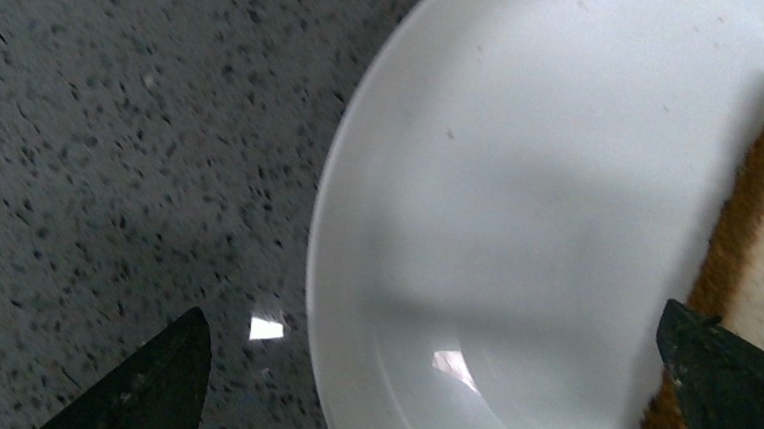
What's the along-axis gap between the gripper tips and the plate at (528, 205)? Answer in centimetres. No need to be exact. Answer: 4
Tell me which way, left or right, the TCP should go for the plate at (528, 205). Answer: right
